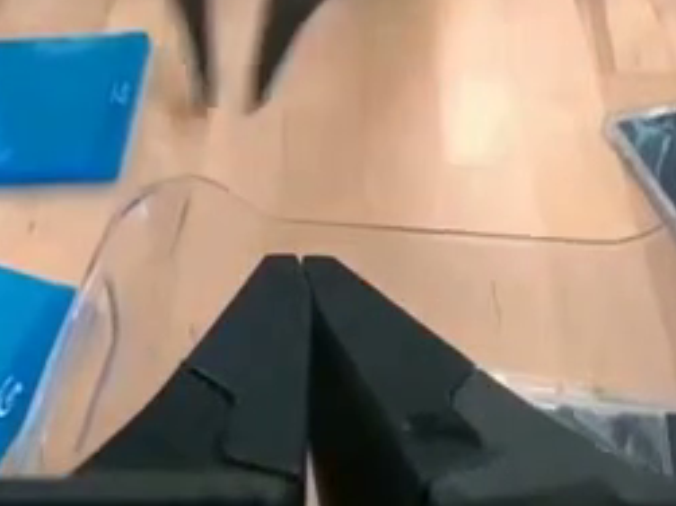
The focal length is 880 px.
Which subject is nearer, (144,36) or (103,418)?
(103,418)

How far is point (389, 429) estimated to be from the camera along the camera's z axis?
0.07 metres

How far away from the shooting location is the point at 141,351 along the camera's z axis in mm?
423

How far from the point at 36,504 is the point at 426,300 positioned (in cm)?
40.8

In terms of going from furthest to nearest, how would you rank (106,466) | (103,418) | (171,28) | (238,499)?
(171,28) > (103,418) > (106,466) > (238,499)

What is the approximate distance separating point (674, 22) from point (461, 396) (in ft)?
1.86

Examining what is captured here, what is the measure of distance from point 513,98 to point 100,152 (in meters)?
0.25

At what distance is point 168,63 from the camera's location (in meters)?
0.57

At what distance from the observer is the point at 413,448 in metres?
0.07

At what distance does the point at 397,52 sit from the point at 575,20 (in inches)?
4.74

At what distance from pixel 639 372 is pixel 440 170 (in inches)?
5.95

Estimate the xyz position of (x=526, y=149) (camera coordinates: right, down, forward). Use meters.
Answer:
(0.105, -0.060, 0.506)

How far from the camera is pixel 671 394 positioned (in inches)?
15.85

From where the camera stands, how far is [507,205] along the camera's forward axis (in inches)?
18.78

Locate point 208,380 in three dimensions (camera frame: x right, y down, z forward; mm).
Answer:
(-11, 10, 72)

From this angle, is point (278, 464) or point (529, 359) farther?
point (529, 359)

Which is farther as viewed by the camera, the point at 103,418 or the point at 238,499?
the point at 103,418

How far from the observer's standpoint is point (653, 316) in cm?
43.0

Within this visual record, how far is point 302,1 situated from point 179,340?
0.18 meters

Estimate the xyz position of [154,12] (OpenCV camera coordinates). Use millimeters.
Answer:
(-134, -176, 613)

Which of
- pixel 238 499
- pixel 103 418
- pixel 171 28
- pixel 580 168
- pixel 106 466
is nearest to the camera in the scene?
pixel 238 499

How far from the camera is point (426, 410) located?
2.76 inches

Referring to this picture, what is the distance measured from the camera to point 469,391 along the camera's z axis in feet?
0.24
